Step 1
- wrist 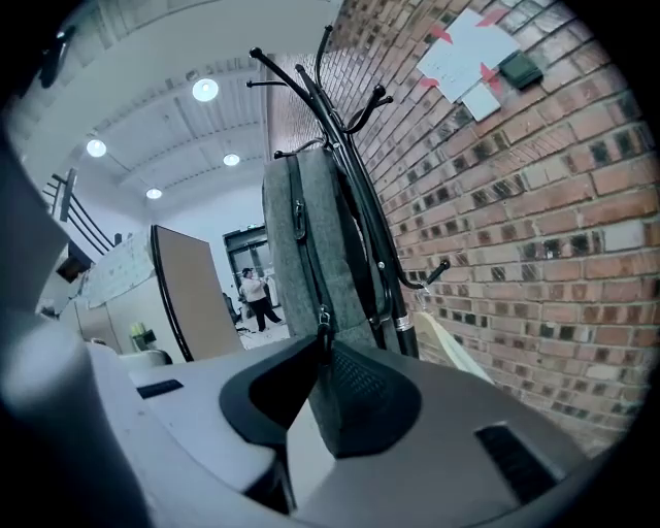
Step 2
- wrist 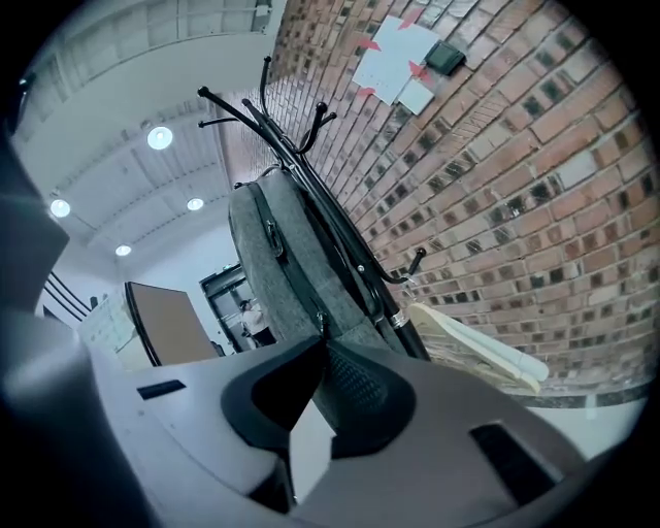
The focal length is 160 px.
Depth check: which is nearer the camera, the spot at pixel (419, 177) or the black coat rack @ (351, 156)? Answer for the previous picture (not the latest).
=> The black coat rack @ (351, 156), by the look of it.
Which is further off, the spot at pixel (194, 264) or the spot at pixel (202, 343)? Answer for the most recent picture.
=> The spot at pixel (194, 264) is further away.
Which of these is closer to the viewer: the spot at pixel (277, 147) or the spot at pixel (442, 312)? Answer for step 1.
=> The spot at pixel (442, 312), by the look of it.
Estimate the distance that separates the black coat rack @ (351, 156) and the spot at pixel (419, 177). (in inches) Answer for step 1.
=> Estimated: 16 inches.
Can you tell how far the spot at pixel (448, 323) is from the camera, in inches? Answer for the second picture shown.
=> About 9 inches from the camera.
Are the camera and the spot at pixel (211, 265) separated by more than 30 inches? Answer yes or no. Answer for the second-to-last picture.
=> yes
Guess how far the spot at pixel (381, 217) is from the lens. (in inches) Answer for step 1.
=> Depth: 11 inches.
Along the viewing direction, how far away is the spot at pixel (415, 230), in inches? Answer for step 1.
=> The camera is 24 inches from the spot at pixel (415, 230).
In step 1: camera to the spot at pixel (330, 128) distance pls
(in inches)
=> About 10 inches.
